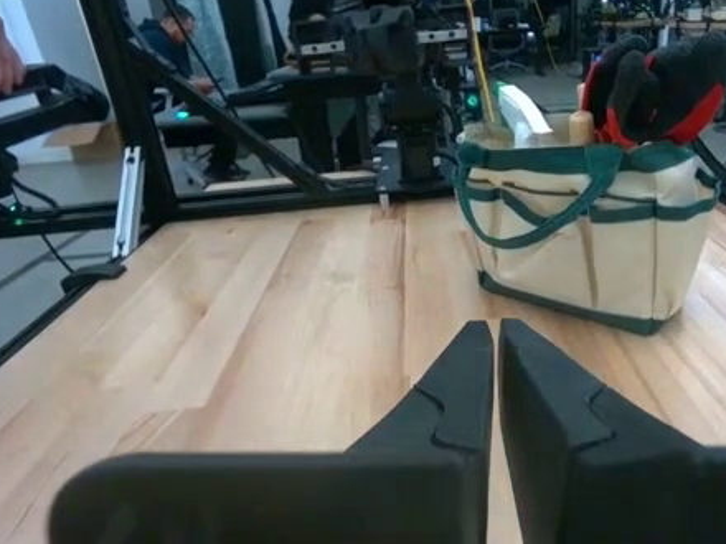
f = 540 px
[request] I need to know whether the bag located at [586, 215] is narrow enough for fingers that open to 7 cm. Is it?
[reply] No
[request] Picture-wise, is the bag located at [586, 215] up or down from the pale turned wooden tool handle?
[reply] Down
